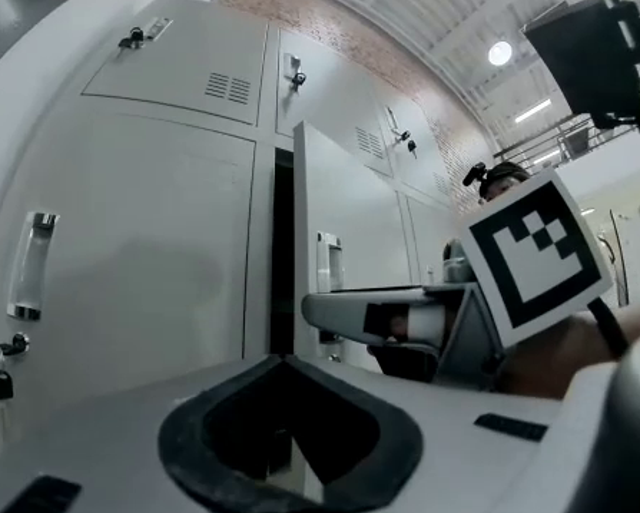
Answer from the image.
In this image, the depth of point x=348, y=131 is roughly 0.391 metres.
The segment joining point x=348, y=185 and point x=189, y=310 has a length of 0.240 metres.
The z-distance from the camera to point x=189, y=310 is 0.178 metres.
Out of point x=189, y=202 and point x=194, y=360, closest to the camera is point x=194, y=360.
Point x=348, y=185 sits 0.280 metres from the camera.
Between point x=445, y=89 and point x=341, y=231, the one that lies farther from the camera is point x=445, y=89.
